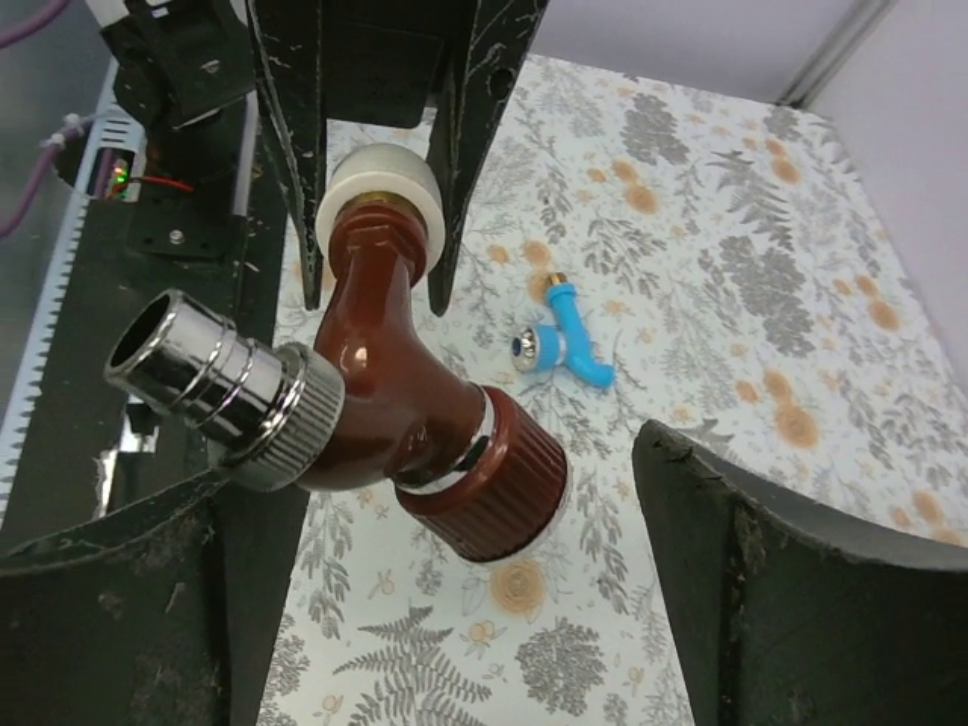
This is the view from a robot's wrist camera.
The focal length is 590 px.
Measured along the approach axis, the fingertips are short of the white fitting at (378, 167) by 69 mm.
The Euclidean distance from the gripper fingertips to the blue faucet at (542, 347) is 324 mm.
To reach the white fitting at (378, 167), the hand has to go left.
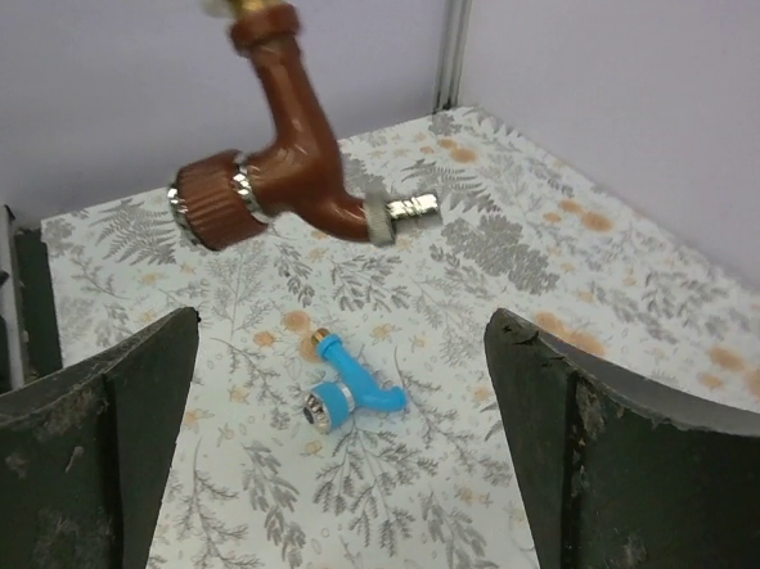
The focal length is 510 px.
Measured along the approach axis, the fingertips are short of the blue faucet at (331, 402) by 94 mm.
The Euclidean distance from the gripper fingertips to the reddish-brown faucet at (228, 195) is 75 mm.
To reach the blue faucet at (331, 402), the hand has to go left.
